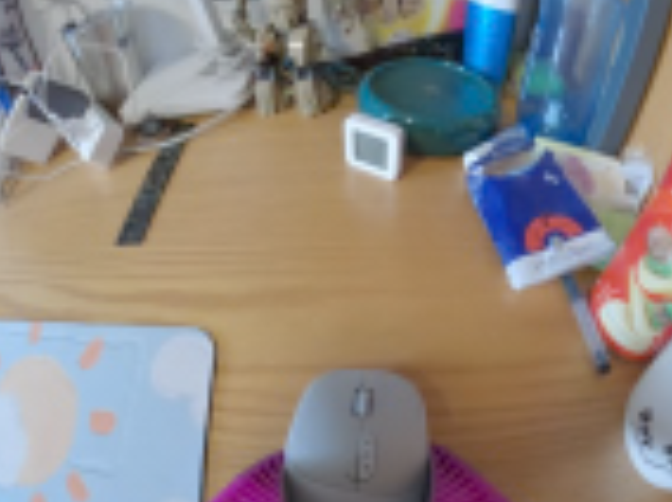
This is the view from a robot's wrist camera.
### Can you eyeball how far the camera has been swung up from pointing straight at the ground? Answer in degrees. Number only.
39

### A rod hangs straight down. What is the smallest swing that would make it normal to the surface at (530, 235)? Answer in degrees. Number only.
14

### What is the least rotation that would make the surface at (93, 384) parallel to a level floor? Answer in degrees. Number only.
0

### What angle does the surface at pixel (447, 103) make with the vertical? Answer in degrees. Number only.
87

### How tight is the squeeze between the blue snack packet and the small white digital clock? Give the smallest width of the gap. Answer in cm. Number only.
4.5

